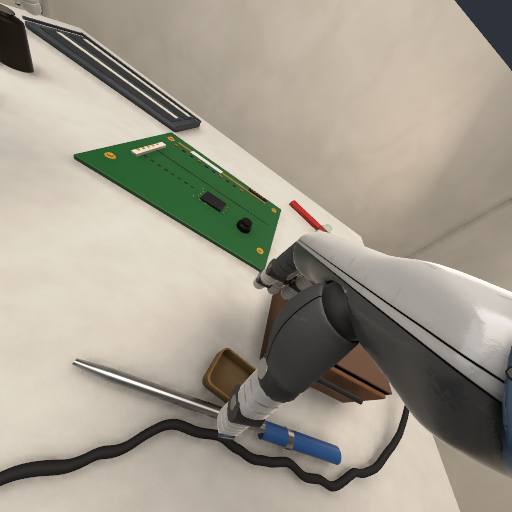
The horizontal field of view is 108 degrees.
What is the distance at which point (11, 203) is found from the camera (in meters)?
0.28

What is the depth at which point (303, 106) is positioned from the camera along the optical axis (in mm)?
1460

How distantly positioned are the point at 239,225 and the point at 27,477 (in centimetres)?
47.2

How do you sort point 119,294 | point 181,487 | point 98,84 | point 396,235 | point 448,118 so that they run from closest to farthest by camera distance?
point 181,487, point 119,294, point 98,84, point 448,118, point 396,235

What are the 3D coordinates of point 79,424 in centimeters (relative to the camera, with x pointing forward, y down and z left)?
(19.7, 17.9, 18.8)

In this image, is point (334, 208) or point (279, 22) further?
point (334, 208)

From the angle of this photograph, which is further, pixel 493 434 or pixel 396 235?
pixel 396 235

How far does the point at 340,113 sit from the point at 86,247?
71.99 inches

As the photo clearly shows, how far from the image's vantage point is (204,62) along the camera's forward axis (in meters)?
1.43

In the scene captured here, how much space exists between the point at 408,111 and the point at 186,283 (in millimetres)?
1933

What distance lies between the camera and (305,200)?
3.228 feet

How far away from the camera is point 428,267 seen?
72 millimetres

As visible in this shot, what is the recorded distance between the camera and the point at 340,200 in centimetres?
184.4

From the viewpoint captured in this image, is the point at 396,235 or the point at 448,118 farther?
the point at 396,235

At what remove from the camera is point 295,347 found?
10.1cm

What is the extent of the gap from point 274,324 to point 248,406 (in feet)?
0.21

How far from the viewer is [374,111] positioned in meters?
1.39

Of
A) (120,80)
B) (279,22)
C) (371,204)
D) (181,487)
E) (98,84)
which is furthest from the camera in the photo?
(371,204)

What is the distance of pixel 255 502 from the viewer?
0.756 feet

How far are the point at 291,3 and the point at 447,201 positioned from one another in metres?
1.90

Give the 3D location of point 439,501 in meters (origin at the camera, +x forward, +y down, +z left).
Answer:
(0.359, 0.475, -0.355)

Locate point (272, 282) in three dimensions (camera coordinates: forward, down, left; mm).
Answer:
(238, 34, -21)

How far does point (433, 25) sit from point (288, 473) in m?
2.12
